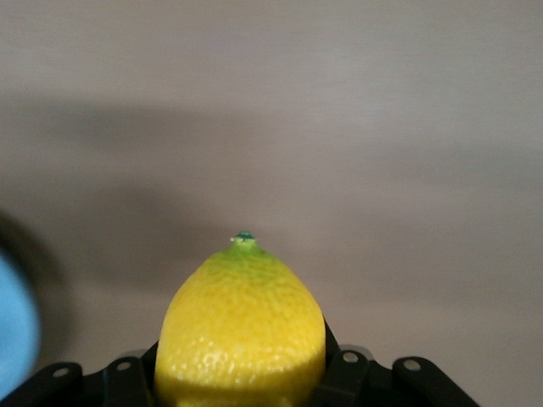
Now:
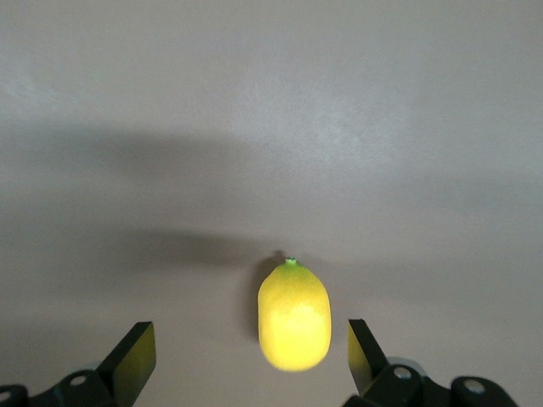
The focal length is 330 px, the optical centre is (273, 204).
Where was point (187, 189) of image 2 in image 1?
[338, 97]
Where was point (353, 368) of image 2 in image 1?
on the gripper
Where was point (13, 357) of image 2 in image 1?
[140, 283]
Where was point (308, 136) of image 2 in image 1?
[474, 37]
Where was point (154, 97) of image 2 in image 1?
out of view
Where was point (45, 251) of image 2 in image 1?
[178, 167]
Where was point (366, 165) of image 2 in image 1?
[531, 73]
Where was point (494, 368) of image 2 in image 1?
out of view
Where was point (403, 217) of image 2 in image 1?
out of view
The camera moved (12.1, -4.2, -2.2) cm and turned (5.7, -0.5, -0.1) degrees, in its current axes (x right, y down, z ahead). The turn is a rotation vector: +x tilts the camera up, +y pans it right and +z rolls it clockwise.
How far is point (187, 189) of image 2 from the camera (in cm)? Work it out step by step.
In image 1: (338, 97)
Lens distortion: small
With the camera's turn undone = (338, 97) rotated by (-5.7, 0.5, 0.1) degrees = (339, 132)
Shift in x = 339 − 187 = 152 px
Pixels from centre = 339 − 273 = 66 px
Depth = (focal length × move right − pixels from centre × move ahead) / shift = (330 × 12.1 − 66 × (-2.2)) / 152 = (3993 − (-145.2)) / 152 = 4138.2 / 152 = 27.2 cm
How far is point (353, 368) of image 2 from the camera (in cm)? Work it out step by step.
In image 1: it moves with the camera, so can't triangulate
Depth by eye ≈ 13.8 cm
